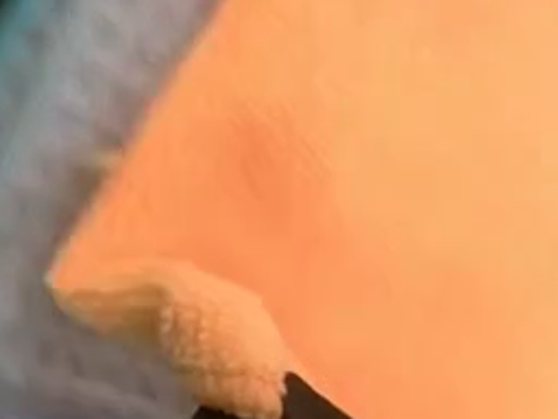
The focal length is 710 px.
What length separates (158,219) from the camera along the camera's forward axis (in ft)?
0.436

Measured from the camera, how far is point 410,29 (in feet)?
0.527

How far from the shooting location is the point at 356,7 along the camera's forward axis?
154 millimetres

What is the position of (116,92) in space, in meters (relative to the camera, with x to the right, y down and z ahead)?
(-0.033, -0.024, 0.144)

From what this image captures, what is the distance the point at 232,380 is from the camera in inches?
3.56

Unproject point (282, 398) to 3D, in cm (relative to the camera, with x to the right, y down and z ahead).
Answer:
(0.0, 2.5, 9.3)

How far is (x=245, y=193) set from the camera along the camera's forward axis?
140mm

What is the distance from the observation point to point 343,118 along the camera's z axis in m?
0.151

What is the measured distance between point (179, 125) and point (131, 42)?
23 millimetres

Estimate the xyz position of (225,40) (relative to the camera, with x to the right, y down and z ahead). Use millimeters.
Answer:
(-11, -32, 141)

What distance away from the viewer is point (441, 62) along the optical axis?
0.540 ft

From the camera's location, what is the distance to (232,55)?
0.140 metres

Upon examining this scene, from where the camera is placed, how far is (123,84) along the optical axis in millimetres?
144
